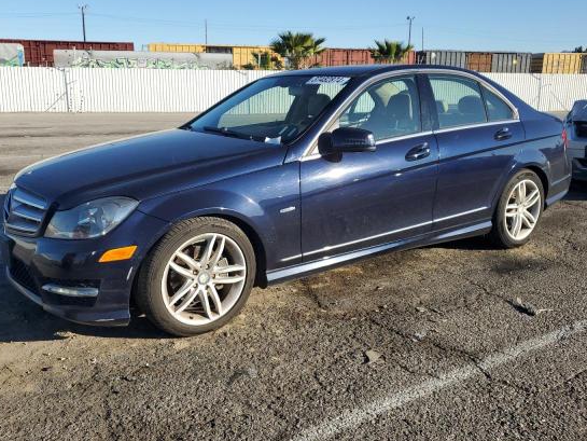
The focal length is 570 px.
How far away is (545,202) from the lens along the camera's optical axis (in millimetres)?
5411

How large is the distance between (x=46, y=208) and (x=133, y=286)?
26.3 inches

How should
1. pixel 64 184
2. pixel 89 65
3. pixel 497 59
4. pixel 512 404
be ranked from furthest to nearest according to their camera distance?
pixel 497 59
pixel 89 65
pixel 64 184
pixel 512 404

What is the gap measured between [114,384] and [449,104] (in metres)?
3.36

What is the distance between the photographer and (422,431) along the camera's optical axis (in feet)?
8.44

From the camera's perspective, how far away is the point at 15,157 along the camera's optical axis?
1037cm

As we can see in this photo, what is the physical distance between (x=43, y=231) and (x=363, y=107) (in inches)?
93.2

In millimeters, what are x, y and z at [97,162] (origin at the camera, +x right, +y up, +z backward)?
(-1286, 382, -3718)

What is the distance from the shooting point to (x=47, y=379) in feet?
9.83

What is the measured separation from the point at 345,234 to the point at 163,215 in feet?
4.32

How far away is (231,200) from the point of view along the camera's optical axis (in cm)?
340

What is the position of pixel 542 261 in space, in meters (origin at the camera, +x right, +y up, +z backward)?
(2.13, -0.35, -4.94)

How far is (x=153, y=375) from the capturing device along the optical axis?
9.94 ft

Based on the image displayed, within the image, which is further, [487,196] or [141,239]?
[487,196]

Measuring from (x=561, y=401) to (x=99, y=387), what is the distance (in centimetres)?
229

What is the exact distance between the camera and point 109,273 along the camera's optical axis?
3.12m

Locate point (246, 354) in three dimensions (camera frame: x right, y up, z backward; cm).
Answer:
(-27, -76, -327)

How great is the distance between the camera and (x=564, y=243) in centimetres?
548

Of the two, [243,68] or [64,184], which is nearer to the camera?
[64,184]

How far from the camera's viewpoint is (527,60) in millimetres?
50482

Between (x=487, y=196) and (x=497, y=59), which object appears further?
(x=497, y=59)

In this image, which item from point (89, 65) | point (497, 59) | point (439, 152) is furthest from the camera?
point (497, 59)

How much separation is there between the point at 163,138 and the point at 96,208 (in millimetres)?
1309
